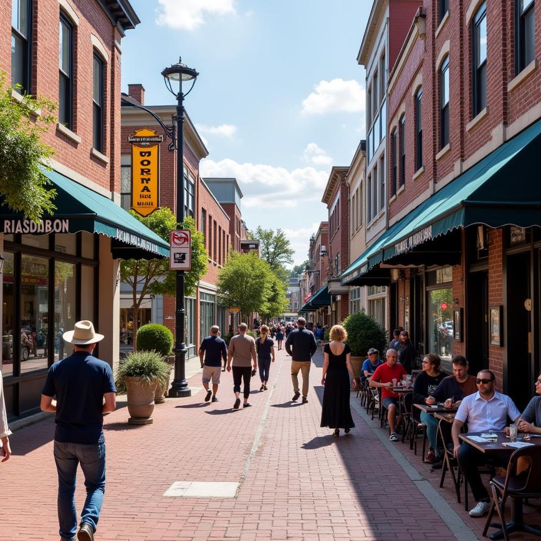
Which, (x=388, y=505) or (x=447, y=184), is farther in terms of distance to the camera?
(x=447, y=184)

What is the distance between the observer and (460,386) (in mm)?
8811

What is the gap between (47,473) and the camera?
26.6ft

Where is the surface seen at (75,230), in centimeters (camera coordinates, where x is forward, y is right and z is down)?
(1014, -296, -61)

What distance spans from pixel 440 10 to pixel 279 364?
18.8m

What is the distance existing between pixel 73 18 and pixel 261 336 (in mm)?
9942

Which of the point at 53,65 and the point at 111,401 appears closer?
the point at 111,401

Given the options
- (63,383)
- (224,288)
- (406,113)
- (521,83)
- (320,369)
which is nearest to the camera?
(63,383)

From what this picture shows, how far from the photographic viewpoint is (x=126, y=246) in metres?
15.7

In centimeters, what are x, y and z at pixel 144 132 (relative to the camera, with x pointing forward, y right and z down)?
(2073, -393, -430)

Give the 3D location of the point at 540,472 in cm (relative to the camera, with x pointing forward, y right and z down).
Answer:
(570, 228, 171)

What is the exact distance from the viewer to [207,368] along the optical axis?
1493cm

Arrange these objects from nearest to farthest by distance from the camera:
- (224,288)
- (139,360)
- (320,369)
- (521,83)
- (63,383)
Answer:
(63,383) < (521,83) < (139,360) < (320,369) < (224,288)

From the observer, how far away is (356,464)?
889 centimetres

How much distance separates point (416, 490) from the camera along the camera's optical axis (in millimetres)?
7521

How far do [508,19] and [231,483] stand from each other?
306 inches

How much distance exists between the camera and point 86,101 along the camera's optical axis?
14.6m

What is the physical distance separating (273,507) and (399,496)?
145cm

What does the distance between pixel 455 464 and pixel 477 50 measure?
7516mm

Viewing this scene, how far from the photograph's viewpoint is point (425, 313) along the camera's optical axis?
16.1 metres

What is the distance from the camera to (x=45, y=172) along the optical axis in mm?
11220

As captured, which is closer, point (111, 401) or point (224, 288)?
point (111, 401)

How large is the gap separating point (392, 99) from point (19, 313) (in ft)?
46.4
